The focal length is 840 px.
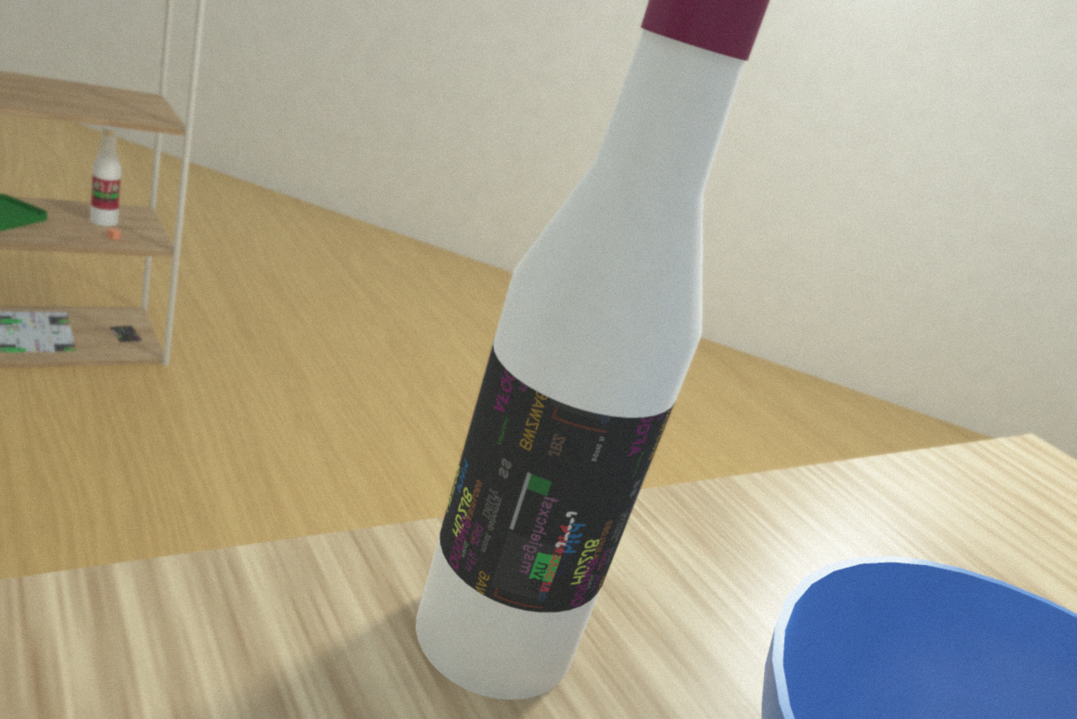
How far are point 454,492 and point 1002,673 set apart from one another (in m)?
0.213

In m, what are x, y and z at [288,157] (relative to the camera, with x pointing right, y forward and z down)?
(-1.038, 3.467, -0.839)

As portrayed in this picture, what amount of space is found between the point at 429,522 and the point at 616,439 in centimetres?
14.3

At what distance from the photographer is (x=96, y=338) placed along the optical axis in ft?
6.919

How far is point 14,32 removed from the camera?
3520 mm

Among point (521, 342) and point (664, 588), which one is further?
point (664, 588)

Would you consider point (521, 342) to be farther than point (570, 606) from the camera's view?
No

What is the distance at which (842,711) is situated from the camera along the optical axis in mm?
293

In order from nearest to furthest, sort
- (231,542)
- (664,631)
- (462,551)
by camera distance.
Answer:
(462,551), (664,631), (231,542)

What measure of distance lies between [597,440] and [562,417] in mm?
13

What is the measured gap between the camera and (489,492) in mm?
258

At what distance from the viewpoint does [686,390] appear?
2.869 metres

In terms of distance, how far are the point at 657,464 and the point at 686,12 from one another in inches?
86.75

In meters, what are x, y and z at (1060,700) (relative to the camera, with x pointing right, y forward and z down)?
(0.188, 0.301, 0.122)

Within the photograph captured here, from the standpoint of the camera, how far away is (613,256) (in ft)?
0.740

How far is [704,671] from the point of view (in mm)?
324

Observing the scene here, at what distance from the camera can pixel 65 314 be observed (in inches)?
85.47
